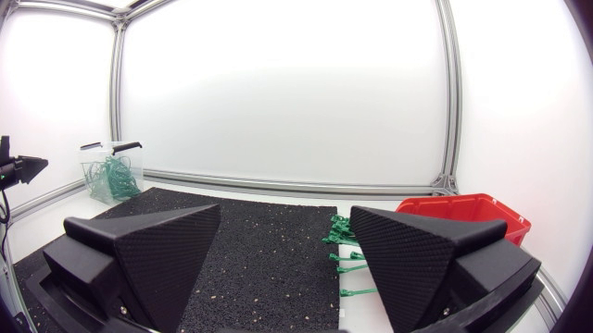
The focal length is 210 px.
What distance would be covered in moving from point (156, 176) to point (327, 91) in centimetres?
70.6

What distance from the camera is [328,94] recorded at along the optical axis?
0.58 meters

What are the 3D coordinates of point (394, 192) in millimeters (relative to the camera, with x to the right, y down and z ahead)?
(314, 109, 560)

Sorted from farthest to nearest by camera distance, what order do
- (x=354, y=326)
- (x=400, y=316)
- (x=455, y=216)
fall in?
(x=455, y=216) → (x=354, y=326) → (x=400, y=316)

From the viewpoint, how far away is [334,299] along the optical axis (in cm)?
22.9

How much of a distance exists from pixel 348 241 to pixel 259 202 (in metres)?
0.33

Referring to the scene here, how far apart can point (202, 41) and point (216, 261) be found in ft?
2.24

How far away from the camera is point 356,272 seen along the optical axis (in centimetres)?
29.0

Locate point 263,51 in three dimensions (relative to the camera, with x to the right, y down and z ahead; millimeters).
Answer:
(-74, -323, 589)

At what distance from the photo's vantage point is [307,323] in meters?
0.19

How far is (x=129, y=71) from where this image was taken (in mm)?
707

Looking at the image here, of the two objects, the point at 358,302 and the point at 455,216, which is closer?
the point at 358,302

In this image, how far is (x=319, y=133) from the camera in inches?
24.06

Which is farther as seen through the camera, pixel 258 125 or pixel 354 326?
pixel 258 125

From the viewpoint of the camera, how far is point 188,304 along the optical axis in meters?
0.20

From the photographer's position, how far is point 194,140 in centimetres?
69.9

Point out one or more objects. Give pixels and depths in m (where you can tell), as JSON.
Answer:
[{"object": "ties", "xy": [344, 239]}, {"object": "red box", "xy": [463, 214], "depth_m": 0.259}]

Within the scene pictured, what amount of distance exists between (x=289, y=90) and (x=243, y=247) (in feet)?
1.47
